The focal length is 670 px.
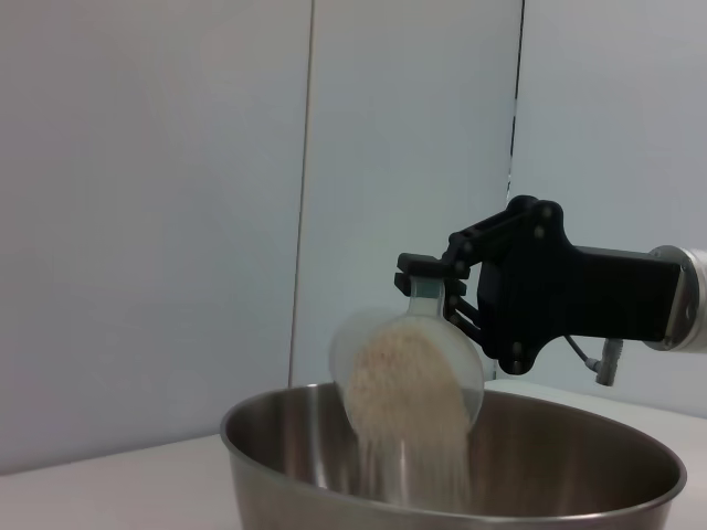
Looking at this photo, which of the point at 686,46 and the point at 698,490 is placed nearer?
the point at 698,490

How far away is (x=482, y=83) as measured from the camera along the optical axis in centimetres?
87.3

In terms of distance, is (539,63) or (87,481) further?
(539,63)

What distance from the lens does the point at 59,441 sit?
0.510 meters

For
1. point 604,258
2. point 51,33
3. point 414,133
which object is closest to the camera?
point 604,258

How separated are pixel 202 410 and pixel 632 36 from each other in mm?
673

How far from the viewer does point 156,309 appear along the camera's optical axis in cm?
55.6

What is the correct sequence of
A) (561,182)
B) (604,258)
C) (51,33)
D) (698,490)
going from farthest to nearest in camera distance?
1. (561,182)
2. (698,490)
3. (51,33)
4. (604,258)

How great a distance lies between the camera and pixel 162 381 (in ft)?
1.862

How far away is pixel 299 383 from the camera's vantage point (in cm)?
68.3

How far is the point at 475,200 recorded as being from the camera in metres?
0.886

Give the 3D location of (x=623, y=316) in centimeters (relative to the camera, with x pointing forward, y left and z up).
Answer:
(36.2, -14.8, -2.6)

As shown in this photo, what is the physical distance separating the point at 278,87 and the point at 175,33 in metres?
0.114

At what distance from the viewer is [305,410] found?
1.289ft

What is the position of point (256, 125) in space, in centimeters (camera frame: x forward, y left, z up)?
(61.3, 8.1, 13.0)

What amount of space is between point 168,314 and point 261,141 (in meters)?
0.178

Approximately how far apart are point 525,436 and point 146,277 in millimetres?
319

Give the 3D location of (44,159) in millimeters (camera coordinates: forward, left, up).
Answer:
(481, 213, 77)

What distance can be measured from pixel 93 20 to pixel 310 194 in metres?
0.253

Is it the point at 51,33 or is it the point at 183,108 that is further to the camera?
the point at 183,108

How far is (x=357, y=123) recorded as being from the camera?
2.327 ft

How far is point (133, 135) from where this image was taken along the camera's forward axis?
1.728 feet

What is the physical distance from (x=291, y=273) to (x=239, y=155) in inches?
5.04
